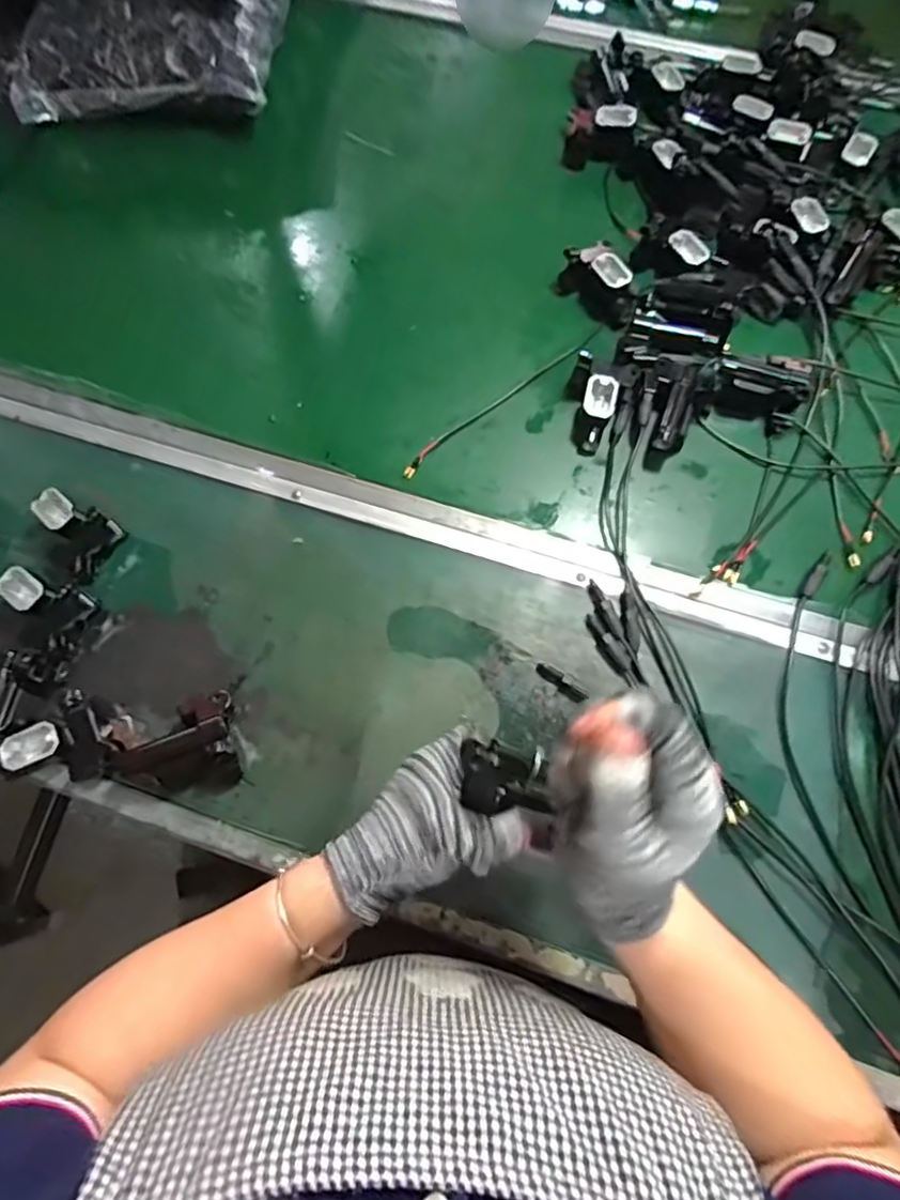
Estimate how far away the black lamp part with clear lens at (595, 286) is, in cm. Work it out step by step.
Opposite edges: (563, 251), (635, 300)
True span: about 8.4 cm
Span in pixels = sqrt((635 - 563)^2 + (300 - 251)^2) = 87 px
Focal length: about 620 px
Distance from the camera = focal length * true span / span in pixels = 620 * 8.4 / 87 = 59.9 cm
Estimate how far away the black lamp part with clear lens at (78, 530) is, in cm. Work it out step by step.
Opposite edges: (30, 503), (105, 561)
True span: about 8.0 cm
Span in pixels = sqrt((105 - 30)^2 + (561 - 503)^2) = 95 px
Distance from the camera = focal length * true span / span in pixels = 620 * 8.0 / 95 = 52.2 cm
